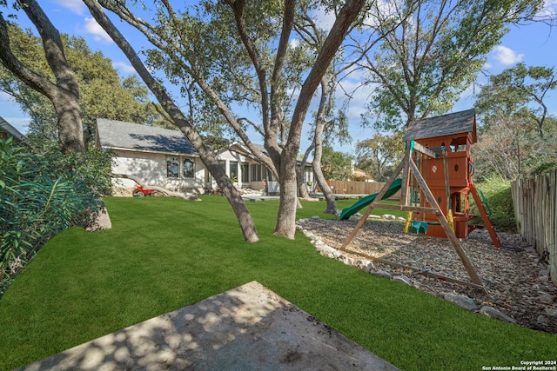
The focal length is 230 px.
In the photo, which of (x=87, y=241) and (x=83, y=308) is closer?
(x=83, y=308)

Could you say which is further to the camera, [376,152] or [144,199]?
[376,152]

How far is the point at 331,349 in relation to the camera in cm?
209

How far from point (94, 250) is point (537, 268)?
8.52 metres

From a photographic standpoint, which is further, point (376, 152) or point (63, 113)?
point (376, 152)

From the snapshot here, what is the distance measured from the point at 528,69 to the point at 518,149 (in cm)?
1157

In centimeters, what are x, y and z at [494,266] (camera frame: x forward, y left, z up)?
(446, -427, -160)

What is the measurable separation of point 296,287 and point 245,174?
61.6 ft

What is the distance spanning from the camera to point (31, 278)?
3.35 metres

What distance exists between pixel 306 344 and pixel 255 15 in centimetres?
722

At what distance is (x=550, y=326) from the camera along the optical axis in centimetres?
250

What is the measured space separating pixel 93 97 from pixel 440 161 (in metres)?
26.6

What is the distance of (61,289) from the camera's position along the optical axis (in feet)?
10.0

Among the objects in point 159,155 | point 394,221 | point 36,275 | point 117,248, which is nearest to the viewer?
point 36,275

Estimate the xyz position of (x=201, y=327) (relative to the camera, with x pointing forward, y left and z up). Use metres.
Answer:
(2.38, 0.81, -1.50)

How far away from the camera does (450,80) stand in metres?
9.59

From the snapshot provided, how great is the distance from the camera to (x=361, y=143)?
123 feet

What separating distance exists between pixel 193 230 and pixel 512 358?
6.18m

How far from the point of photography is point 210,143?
14.8 meters

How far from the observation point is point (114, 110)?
21.2 m

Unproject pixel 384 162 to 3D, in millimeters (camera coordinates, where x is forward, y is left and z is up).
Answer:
(38906, -18221, 3899)

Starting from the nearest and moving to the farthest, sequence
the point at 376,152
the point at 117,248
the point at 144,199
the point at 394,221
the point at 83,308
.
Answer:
the point at 83,308, the point at 117,248, the point at 394,221, the point at 144,199, the point at 376,152

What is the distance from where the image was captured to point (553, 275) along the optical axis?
3.58 m
